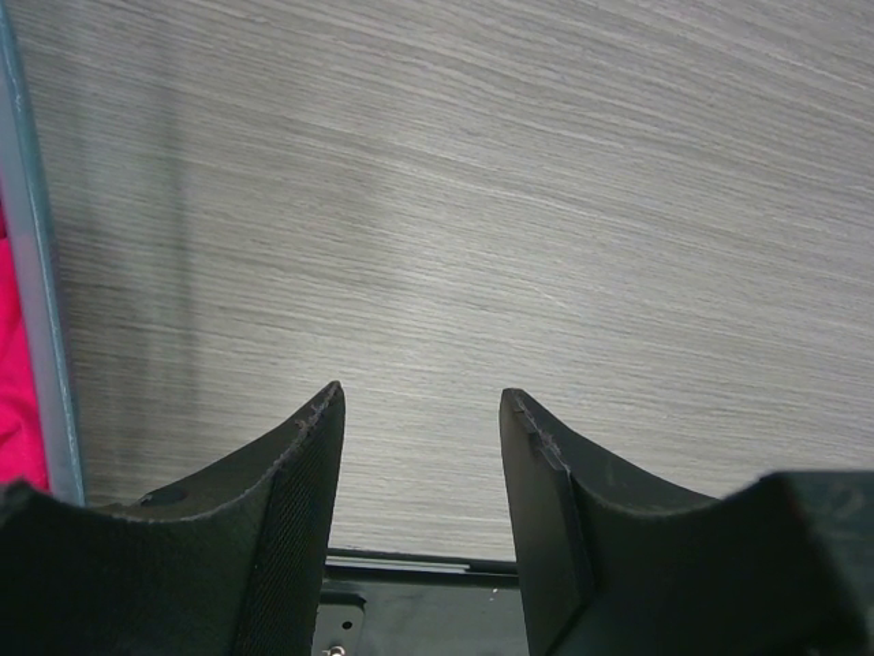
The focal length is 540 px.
Along the viewing direction, how far away is the cloth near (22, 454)? In centimetres, please. Digits only.
20.9
right of the claw: the cloth? (yes/no)
No.
